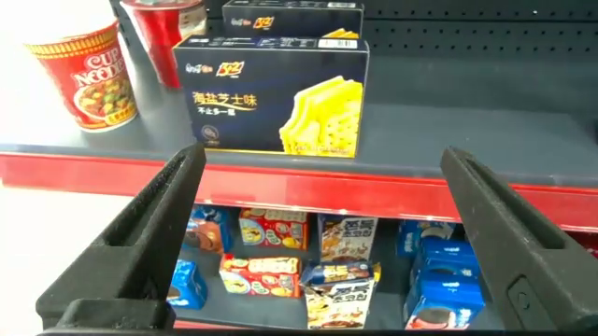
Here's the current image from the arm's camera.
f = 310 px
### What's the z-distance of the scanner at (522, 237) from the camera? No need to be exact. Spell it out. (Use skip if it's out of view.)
skip

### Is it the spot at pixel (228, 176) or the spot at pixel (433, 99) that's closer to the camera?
The spot at pixel (228, 176).

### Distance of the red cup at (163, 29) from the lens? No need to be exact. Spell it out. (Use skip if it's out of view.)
Thirty-nine centimetres.

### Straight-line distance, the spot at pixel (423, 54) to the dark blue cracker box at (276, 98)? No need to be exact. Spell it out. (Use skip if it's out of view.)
Thirty-seven centimetres.

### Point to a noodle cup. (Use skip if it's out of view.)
(83, 75)

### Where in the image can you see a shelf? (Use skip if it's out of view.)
(495, 112)

